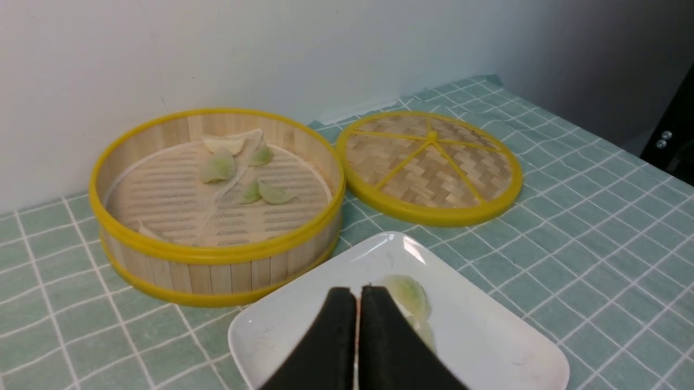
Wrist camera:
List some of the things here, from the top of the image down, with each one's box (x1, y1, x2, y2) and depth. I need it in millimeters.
- round bamboo steamer basket: [89, 108, 346, 307]; 497 mm
- woven bamboo steamer lid: [336, 111, 522, 226]; 640 mm
- green dumpling: [249, 141, 272, 167]; 607 mm
- green dumpling: [199, 147, 236, 183]; 572 mm
- green dumpling: [258, 180, 294, 205]; 548 mm
- green dumpling: [240, 180, 261, 204]; 548 mm
- white rectangular plate: [228, 232, 569, 390]; 460 mm

